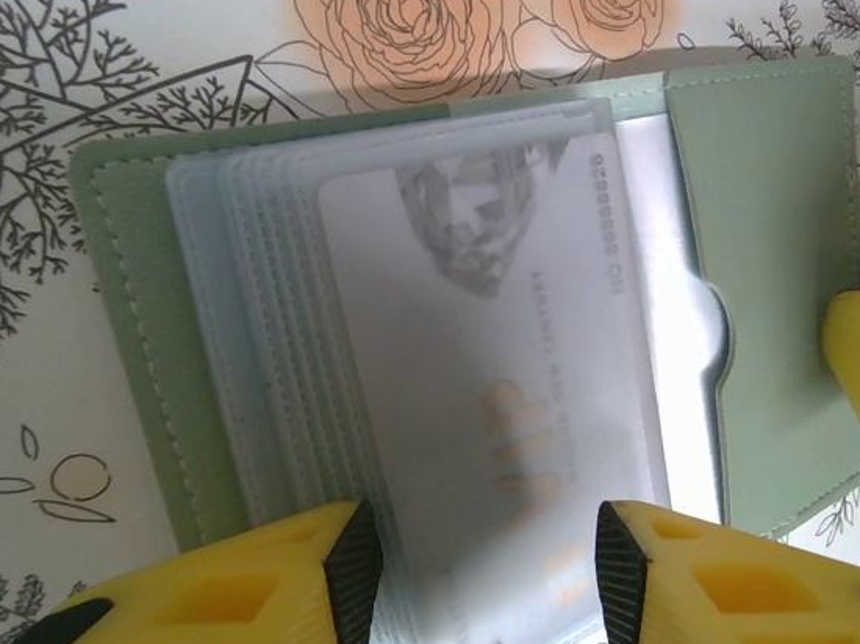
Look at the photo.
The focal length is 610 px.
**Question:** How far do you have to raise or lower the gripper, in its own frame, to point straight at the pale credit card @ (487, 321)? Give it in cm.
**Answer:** Shift 2.6cm up.

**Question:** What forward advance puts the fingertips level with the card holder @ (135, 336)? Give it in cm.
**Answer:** Approximately 0.9cm.

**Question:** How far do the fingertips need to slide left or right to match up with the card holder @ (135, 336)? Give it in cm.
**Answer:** 5.3cm to the left.

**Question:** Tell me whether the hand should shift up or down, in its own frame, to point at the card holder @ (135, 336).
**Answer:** It's up.

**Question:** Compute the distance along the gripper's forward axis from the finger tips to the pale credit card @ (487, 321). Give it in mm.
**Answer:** The pale credit card @ (487, 321): 20mm.

